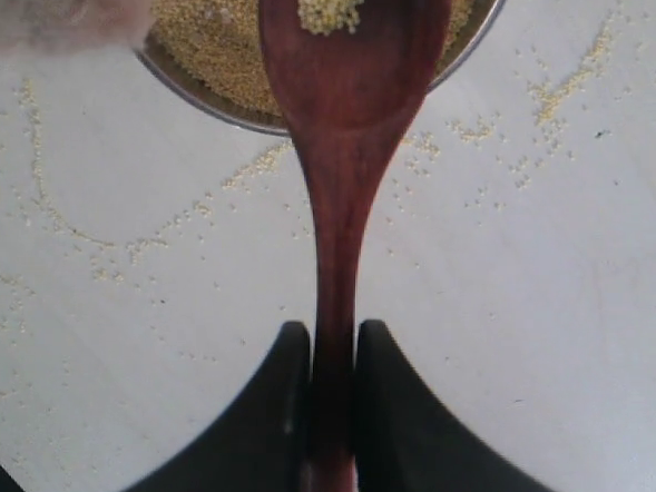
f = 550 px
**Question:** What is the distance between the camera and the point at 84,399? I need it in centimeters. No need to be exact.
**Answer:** 30 cm

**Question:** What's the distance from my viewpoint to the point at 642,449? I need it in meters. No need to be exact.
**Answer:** 0.29 m

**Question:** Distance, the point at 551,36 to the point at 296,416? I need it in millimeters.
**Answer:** 208 mm

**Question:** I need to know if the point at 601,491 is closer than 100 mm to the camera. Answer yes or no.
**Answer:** no

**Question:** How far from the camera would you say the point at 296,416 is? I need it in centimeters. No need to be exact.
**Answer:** 9 cm

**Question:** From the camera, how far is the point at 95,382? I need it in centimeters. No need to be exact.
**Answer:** 29 cm

